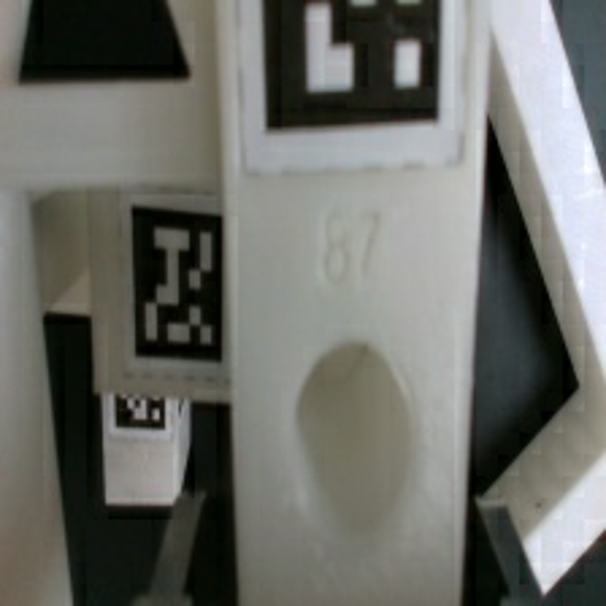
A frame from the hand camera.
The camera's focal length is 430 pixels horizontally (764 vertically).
The spot at pixel (496, 31) is how far from the camera in cm? No need to be exact. Format: JSON
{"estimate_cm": 16}
Work out which of the spot at pixel (112, 401) and the spot at pixel (545, 447) is closer to the camera. Format: JSON
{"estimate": "spot at pixel (112, 401)"}
How far does the camera sit from the spot at pixel (482, 409) in cm? No need to be exact. Format: JSON
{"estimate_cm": 21}
Tell me the distance between the spot at pixel (112, 401) and the spot at pixel (523, 463). Report lengths in cm. No need to be exact. Format: JSON
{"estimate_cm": 19}
Using depth, how far is the spot at pixel (545, 447) from the spot at pixel (79, 420) in cm? No need to be exact. Format: JSON
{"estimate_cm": 23}
The spot at pixel (528, 453): more than 10 cm from the lens or not? Format: JSON
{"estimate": true}
What is the distance between the camera and the spot at pixel (79, 420) in cm? No need to be exact. Format: JSON
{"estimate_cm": 21}
How far into the scene is the spot at pixel (523, 463), counting from the camera in cm? No need to be exact. Format: JSON
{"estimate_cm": 21}
